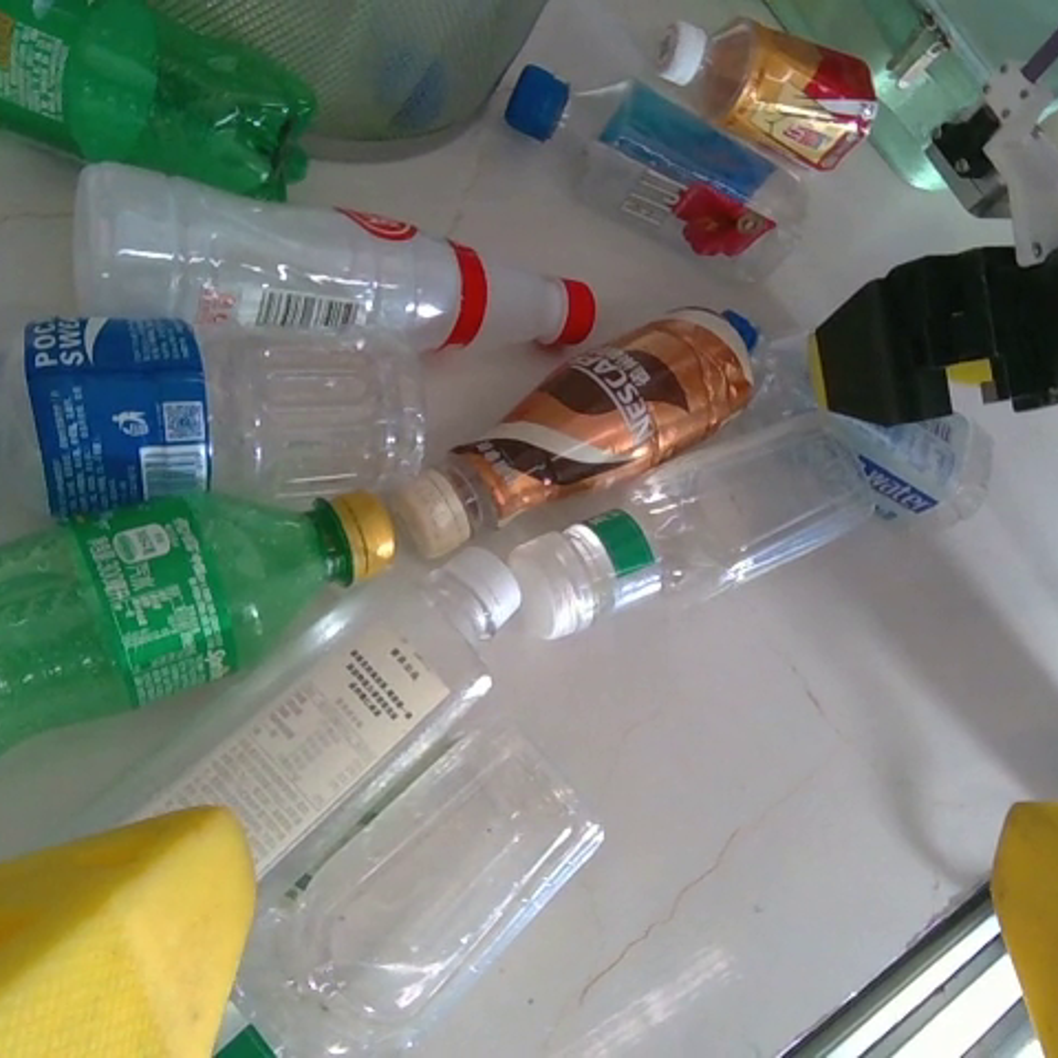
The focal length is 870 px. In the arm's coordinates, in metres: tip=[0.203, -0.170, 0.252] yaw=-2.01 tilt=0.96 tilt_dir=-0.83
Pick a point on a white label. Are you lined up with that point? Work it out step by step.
White label: at (342, 750)
Where the gripper would land, going straight down: (307, 887)
Gap right in the picture ≈ 0.003 m
Gap up in the picture ≈ 0.038 m
Picture right, in the arm's axes = (cos(yaw), sin(yaw)) = (cos(-2.01), sin(-2.01)) = (-0.425, -0.905)
Picture up, in the arm's axes = (-sin(yaw), cos(yaw)) = (0.905, -0.425)
Move = gap right × picture right + gap up × picture up = 0.003 × (-0.425, -0.905) + 0.038 × (0.905, -0.425) = (0.033, -0.019) m
New position = tip + move = (0.203, -0.170) + (0.033, -0.019) = (0.236, -0.189) m
Distance to move = √(0.033² + (-0.019)²) = 0.038 m
Lined up (within 0.02 m)? 0.038 ≥ 0.02, so no
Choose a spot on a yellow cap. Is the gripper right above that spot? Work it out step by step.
Yellow cap: at (364, 534)
Where the gripper would land, going straight down: (307, 887)
Gap right in the picture ≈ 0.005 m
Gap up in the picture ≈ 0.112 m
Picture right, in the arm's axes = (cos(yaw), sin(yaw)) = (cos(-2.01), sin(-2.01)) = (-0.425, -0.905)
Picture up, in the arm's axes = (-sin(yaw), cos(yaw)) = (0.905, -0.425)
Move = gap right × picture right + gap up × picture up = 0.005 × (-0.425, -0.905) + 0.112 × (0.905, -0.425) = (0.099, -0.052) m
New position = tip + move = (0.203, -0.170) + (0.099, -0.052) = (0.302, -0.222) m
Distance to move = √(0.099² + (-0.052)²) = 0.112 m
Lined up (within 0.02 m)? 0.112 ≥ 0.02, so no
